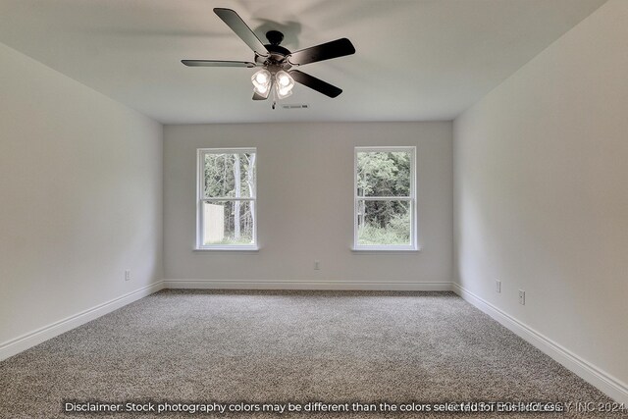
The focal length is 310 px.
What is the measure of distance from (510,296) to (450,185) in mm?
1795

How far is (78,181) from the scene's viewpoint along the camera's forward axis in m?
2.97

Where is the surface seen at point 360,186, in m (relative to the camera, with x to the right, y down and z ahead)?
(0.66, -0.32, 4.36)

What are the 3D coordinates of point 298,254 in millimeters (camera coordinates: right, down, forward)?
(-213, 633, 4305)

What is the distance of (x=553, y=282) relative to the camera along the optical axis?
90.0 inches

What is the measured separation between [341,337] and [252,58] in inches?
97.4

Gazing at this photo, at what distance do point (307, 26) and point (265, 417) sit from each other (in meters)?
2.39

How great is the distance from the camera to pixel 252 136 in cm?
436

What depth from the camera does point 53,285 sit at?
2693 millimetres

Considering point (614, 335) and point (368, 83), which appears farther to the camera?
point (368, 83)

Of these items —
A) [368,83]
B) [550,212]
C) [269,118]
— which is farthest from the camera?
[269,118]

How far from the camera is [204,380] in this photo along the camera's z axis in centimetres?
196

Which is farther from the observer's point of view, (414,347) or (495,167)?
(495,167)

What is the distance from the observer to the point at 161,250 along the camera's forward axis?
4367mm

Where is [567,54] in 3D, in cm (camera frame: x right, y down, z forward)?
(176, -108, 213)

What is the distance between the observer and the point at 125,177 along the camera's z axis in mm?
3643

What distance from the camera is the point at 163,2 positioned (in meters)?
1.85

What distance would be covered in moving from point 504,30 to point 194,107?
124 inches

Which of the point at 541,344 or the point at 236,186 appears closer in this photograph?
the point at 541,344

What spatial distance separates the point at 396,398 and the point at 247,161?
350 centimetres

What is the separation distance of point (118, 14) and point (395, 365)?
9.75 ft

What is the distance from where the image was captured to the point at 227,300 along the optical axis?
12.4ft

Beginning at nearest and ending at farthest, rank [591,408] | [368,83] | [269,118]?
[591,408], [368,83], [269,118]
